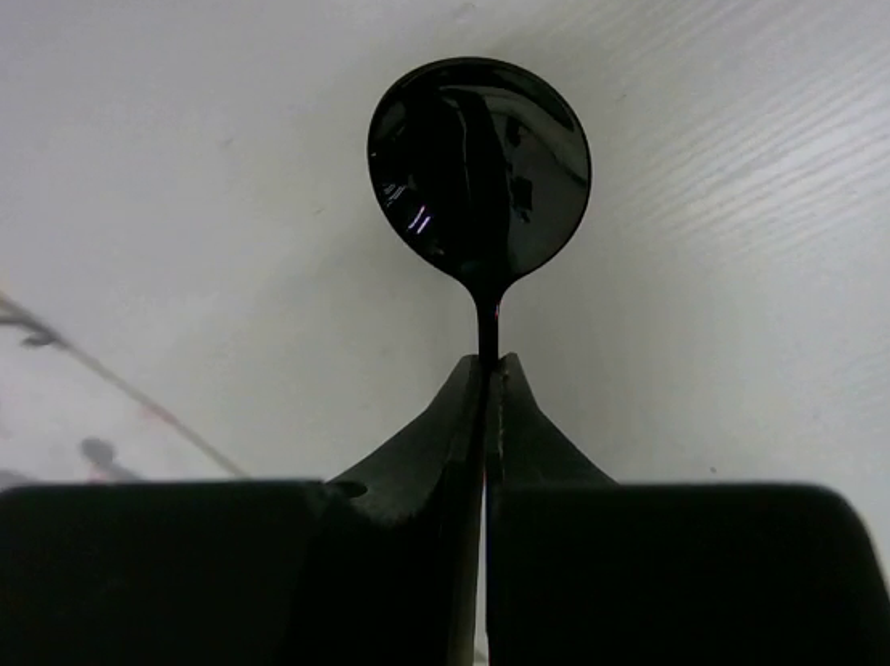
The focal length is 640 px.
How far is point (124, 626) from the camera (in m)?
0.03
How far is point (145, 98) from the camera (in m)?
0.15
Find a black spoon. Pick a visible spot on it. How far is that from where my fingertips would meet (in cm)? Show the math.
Where the fingertips would meet: pixel (491, 367), depth ≈ 14.9 cm
Black spoon: pixel (481, 169), depth ≈ 11.9 cm
Ahead = object depth - fingertip depth = 11.9 - 14.9 = -3.0 cm
Right of the fingertips ≈ -0.1 cm
Down from the fingertips ≈ -4.1 cm
Distance = √(ahead² + right² + down²) = √((-3.0)² + (-0.1)² + (-4.1)²) = 5.1 cm
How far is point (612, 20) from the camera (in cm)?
14.2
